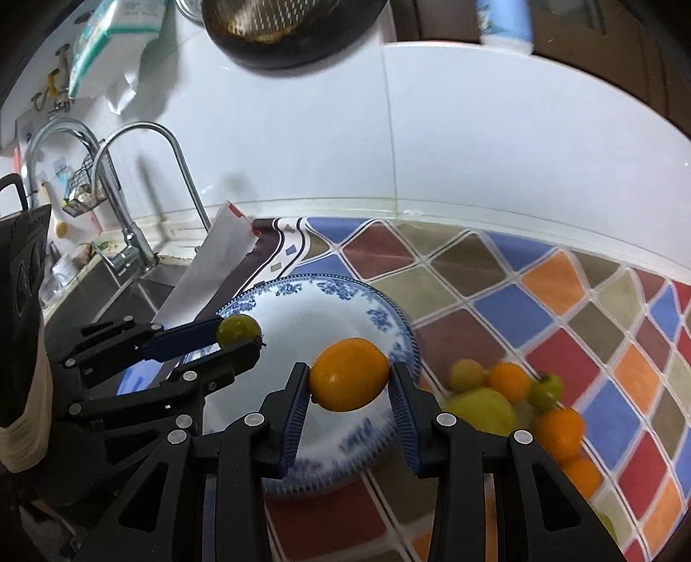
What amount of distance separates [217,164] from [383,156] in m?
0.257

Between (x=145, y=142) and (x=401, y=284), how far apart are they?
543 millimetres

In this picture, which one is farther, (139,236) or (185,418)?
(139,236)

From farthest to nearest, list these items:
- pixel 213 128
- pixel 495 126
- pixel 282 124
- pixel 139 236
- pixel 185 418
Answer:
pixel 139 236 → pixel 213 128 → pixel 282 124 → pixel 495 126 → pixel 185 418

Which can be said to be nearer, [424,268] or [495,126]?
[495,126]

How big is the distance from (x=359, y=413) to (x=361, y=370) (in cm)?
8.8

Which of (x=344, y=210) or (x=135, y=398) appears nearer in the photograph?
(x=135, y=398)

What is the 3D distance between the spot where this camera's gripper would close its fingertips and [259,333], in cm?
7.0

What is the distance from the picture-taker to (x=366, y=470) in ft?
0.499

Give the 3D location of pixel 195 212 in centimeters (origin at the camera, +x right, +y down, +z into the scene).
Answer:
(-29.0, -16.0, 42.7)

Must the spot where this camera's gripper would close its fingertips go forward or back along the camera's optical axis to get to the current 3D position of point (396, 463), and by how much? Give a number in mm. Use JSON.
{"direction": "forward", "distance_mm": 23}

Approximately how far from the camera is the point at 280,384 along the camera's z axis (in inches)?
8.18

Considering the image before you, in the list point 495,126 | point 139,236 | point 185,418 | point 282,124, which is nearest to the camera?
point 185,418

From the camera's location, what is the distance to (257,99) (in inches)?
9.90

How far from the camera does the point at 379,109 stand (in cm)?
23.0

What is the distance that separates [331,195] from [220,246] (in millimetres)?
159

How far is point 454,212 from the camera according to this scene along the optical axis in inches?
11.09

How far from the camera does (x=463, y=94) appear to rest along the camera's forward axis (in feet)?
0.616

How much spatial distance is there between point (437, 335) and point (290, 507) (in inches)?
7.21

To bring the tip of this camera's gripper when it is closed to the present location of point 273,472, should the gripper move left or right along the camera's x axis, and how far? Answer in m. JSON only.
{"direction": "left", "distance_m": 0.023}

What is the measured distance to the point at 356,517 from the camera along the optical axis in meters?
0.127

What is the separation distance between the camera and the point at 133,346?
120 millimetres

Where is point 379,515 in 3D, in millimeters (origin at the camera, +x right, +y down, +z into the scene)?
(19, 139, 127)

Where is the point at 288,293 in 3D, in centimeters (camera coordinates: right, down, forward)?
(-6.5, -0.4, 28.1)

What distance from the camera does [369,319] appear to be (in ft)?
0.788

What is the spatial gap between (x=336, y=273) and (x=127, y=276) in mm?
514

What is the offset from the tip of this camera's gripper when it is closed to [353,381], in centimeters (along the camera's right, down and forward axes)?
(0.1, -0.2, -2.3)
